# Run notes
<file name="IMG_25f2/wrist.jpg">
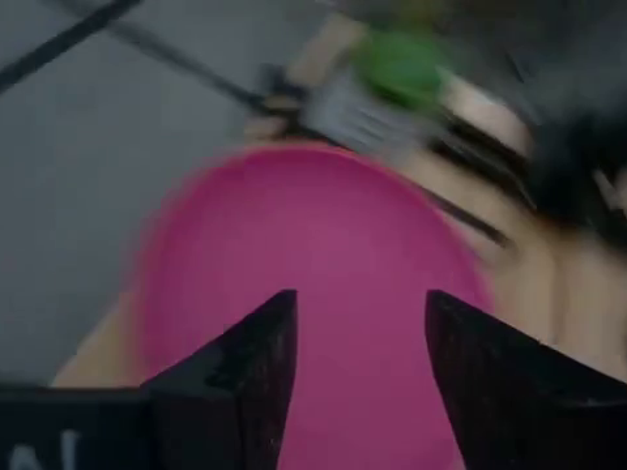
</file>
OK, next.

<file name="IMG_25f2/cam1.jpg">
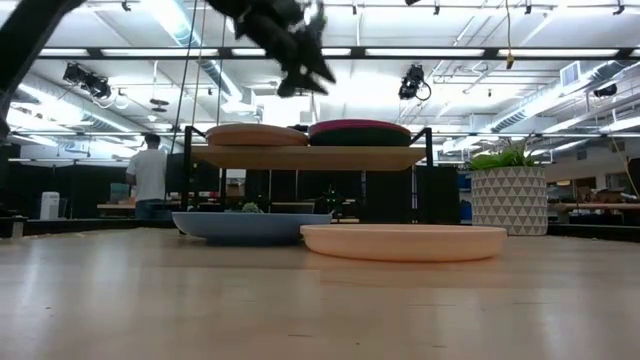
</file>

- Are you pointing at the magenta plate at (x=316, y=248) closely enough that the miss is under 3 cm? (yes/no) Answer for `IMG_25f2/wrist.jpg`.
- no
